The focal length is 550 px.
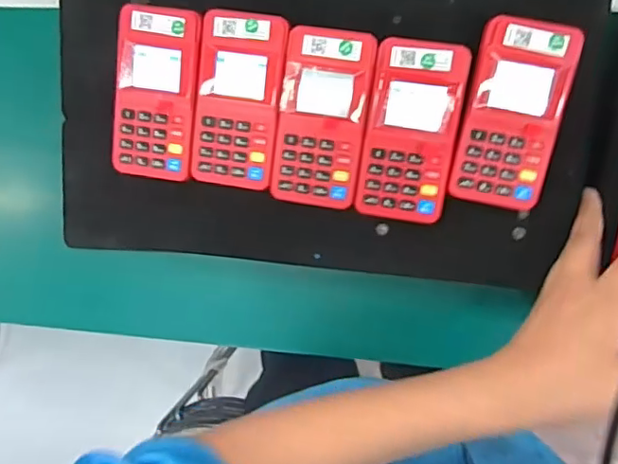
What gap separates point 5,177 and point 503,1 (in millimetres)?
506

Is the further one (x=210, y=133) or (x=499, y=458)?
(x=499, y=458)

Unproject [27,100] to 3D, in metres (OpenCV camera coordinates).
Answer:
(-0.288, -0.134, 0.559)

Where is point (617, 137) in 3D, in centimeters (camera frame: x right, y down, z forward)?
(22.1, -6.8, 39.6)

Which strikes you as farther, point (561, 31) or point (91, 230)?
point (91, 230)

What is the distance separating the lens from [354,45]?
373mm

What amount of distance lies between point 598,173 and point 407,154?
0.141 meters

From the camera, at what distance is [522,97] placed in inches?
14.52

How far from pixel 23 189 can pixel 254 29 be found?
34.9 cm

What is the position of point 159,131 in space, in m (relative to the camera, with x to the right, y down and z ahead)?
(-0.112, -0.076, 0.410)

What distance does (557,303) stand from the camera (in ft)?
1.122

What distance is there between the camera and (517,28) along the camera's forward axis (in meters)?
0.359

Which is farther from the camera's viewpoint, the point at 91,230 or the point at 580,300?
the point at 91,230

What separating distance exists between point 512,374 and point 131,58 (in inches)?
13.27

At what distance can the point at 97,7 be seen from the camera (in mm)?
465

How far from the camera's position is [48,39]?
0.550 metres

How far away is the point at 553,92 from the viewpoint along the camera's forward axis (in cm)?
36.5

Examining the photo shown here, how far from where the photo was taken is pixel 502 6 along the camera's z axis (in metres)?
0.382

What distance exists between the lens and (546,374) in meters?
0.319

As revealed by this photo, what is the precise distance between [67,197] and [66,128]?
6.4 centimetres

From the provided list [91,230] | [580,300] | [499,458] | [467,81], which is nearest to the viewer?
[580,300]

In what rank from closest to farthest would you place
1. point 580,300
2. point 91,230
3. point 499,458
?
point 580,300, point 499,458, point 91,230
